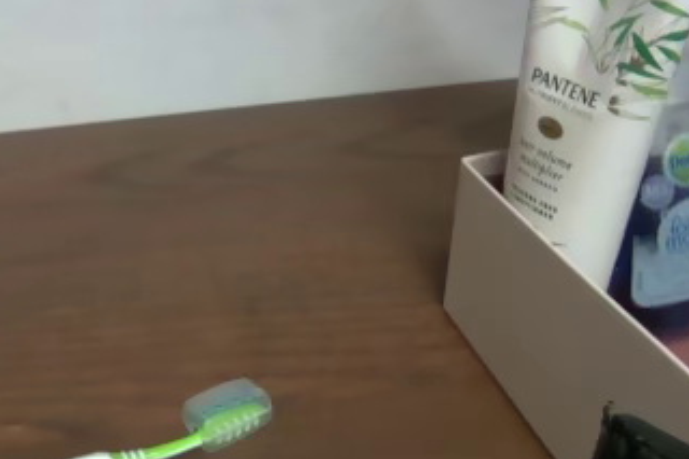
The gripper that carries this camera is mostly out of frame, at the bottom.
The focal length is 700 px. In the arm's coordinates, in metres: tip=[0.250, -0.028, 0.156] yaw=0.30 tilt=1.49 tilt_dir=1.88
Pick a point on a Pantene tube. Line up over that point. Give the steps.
Pantene tube: at (606, 76)
Going straight down, the gripper lands: below the picture
Gap right in the picture ≈ 0.134 m
Gap up in the picture ≈ 0.184 m
Picture right, in the arm's axes = (cos(yaw), sin(yaw)) = (cos(0.30), sin(0.30)) = (0.955, 0.296)
Picture up, in the arm's axes = (-sin(yaw), cos(yaw)) = (-0.296, 0.955)
Move = gap right · picture right + gap up · picture up = 0.134 · (0.955, 0.296) + 0.184 · (-0.296, 0.955) = (0.074, 0.215) m
Goal = tip + move = (0.250, -0.028) + (0.074, 0.215) = (0.324, 0.187) m
Length of the move = √(0.074² + 0.215²) = 0.227 m
Already lined up (within 0.02 m)? 0.227 ≥ 0.02, so no
